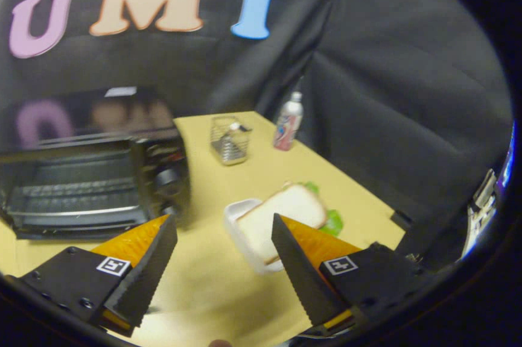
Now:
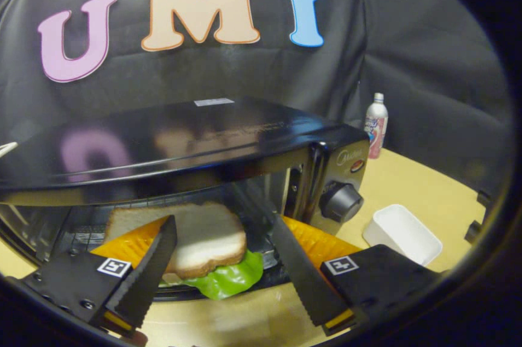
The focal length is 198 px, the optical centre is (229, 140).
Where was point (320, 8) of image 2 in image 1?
[276, 3]
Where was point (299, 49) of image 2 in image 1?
[239, 40]
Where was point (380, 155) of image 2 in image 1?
[291, 149]
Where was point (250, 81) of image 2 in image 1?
[182, 66]
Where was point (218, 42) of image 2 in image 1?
[158, 29]
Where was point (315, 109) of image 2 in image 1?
[243, 97]
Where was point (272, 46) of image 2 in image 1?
[212, 36]
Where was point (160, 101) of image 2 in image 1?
[100, 79]
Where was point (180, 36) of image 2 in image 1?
[126, 23]
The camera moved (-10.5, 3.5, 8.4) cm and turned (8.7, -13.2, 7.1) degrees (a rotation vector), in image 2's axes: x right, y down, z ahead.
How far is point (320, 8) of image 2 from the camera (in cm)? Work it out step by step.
Match in image 1: (276, 3)
Lens distortion: too large to triangulate
Depth ≈ 56.5 cm
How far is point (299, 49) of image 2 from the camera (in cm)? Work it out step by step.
Match in image 1: (239, 40)
Lens distortion: too large to triangulate
Depth ≈ 61.2 cm
